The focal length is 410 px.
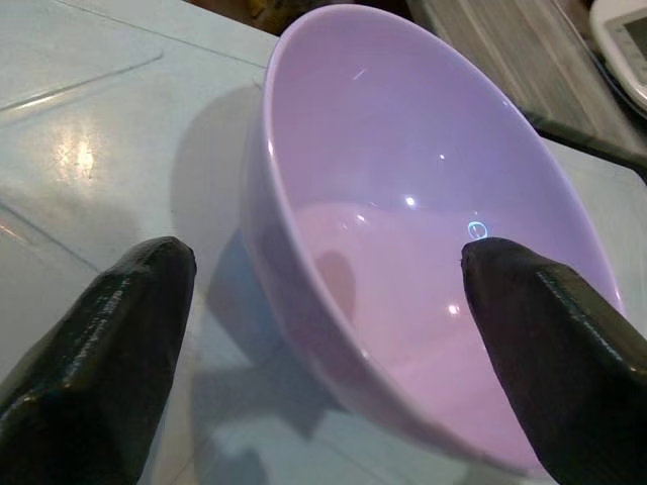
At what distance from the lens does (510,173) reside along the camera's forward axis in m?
0.186

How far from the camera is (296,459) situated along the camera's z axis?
0.411ft

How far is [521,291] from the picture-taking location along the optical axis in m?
0.075

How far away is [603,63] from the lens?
17.18 inches

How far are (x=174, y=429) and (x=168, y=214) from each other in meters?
0.067

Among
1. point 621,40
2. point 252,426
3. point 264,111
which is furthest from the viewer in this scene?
point 621,40

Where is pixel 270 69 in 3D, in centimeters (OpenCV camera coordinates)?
(-1.3, -4.3, 10.5)

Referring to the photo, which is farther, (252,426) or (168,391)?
(252,426)

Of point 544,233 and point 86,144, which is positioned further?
point 544,233

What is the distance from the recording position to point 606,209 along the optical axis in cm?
31.4

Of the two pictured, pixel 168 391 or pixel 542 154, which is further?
pixel 542 154

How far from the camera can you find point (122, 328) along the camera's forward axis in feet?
0.211

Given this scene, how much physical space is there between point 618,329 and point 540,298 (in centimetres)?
1.2

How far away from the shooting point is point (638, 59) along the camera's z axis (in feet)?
1.601

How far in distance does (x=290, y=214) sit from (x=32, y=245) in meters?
0.084

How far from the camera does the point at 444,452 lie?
3.27 inches

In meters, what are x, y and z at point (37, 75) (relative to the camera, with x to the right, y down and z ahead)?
(-0.095, -0.054, 0.138)

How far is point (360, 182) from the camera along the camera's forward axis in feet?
0.595

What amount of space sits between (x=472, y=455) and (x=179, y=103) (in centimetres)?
15.1

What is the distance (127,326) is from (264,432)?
0.075m

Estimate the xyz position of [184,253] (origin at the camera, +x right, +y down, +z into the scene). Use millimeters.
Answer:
(-31, 4, 93)

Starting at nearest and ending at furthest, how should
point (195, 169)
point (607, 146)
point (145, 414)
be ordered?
point (145, 414)
point (195, 169)
point (607, 146)

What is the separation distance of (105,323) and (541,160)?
0.182m
